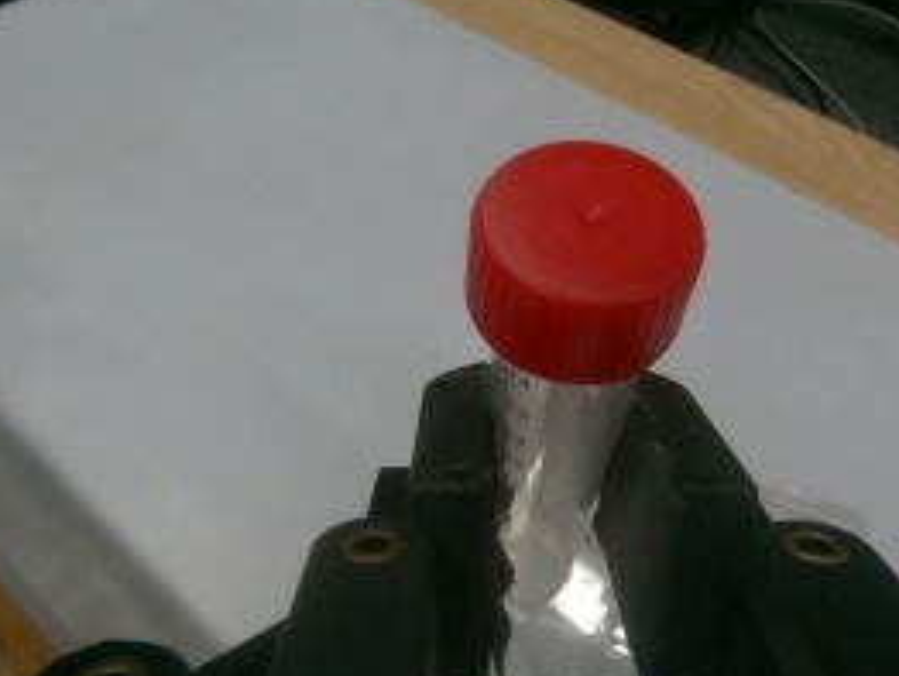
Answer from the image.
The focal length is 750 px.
Is the red cap at column 585, row 259 more than 3 centimeters wide, edge to edge? Write 1 for yes and 0 for no.
=> 0
